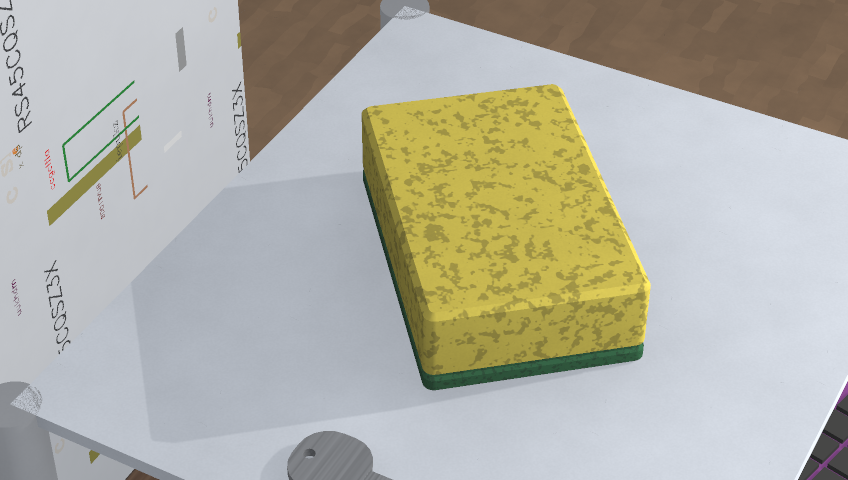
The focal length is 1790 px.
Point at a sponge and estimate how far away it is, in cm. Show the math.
Position in the image: (501, 237)
Endpoints: (384, 251), (619, 216)
Size in the image = √((619 − 384)² + (251 − 216)²) = 238 px
Physical size ≈ 8.0 cm
Depth = focal length × physical size ÷ size in the image = 1790 × 8.0 ÷ 238 = 60.2 cm
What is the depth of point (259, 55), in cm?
244.4
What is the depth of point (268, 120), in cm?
233.3
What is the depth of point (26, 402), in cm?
56.9
